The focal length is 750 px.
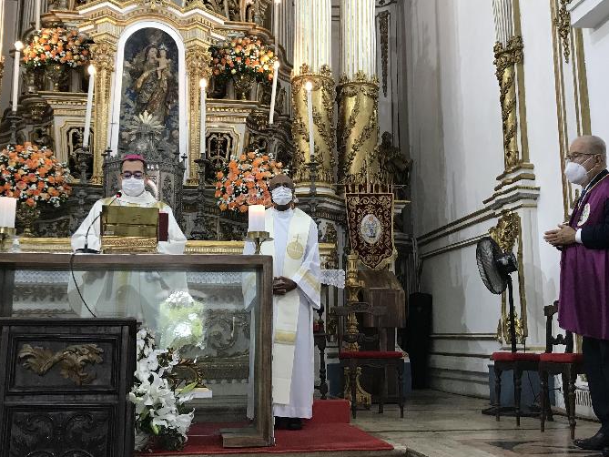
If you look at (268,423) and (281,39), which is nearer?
(268,423)

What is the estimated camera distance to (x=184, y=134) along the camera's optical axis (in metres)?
8.76

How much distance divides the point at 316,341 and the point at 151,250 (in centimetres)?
279

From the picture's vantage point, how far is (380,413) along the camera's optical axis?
6.55m

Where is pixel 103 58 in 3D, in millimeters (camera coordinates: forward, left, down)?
(8756, 2355, -1989)

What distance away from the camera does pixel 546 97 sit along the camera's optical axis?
6.74 meters

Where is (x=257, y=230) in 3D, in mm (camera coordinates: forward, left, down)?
(4508, 284, 13)

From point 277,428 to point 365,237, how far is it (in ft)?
11.9

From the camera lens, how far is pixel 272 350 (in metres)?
4.60

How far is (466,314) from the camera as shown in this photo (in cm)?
857

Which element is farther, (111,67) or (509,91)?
(111,67)

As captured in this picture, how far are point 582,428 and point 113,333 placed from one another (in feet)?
13.0

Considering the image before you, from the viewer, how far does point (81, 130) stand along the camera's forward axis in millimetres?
8923

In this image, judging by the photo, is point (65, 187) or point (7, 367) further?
point (65, 187)

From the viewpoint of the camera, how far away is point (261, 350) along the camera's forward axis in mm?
4278

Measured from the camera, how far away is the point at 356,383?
275 inches

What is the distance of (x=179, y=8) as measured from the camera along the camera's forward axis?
356 inches

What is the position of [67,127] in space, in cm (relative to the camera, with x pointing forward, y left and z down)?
(889, 280, -119)

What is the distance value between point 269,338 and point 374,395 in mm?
3982

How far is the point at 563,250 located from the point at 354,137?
199 inches

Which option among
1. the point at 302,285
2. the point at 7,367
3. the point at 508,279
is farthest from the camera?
the point at 508,279

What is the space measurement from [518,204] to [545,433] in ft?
8.30

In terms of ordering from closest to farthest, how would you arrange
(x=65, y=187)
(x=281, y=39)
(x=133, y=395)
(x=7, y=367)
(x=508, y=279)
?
(x=7, y=367) < (x=133, y=395) < (x=508, y=279) < (x=65, y=187) < (x=281, y=39)
